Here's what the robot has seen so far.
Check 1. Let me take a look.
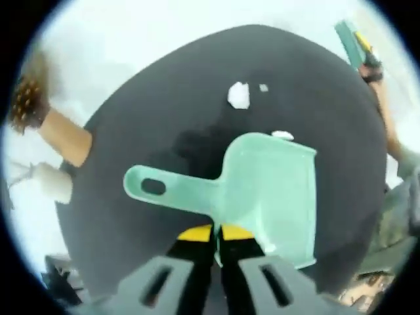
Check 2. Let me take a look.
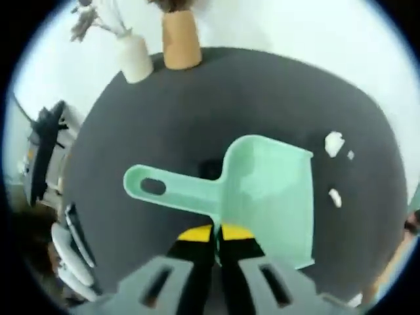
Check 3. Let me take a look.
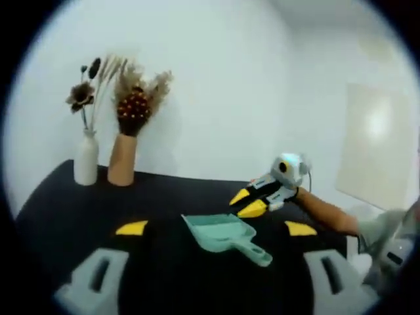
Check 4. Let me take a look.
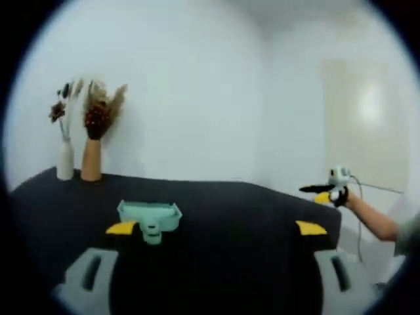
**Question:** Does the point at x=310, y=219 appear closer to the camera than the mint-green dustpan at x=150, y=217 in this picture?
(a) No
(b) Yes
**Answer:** (a) No

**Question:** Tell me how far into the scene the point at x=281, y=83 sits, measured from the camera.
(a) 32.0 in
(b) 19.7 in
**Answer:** (a) 32.0 in

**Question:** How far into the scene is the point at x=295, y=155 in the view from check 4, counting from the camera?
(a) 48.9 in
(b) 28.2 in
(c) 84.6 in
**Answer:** (b) 28.2 in

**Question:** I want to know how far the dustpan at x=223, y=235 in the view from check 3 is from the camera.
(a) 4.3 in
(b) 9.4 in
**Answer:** (b) 9.4 in

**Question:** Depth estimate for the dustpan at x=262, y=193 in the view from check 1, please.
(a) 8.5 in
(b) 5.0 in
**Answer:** (b) 5.0 in

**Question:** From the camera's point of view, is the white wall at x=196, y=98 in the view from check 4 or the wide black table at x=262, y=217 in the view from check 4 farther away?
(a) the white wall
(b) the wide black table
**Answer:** (a) the white wall

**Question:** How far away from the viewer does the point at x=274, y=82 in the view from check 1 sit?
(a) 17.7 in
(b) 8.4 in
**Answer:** (b) 8.4 in

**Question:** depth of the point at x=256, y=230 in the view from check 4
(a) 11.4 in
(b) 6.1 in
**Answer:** (a) 11.4 in

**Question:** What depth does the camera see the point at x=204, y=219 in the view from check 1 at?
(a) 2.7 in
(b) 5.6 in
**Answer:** (b) 5.6 in

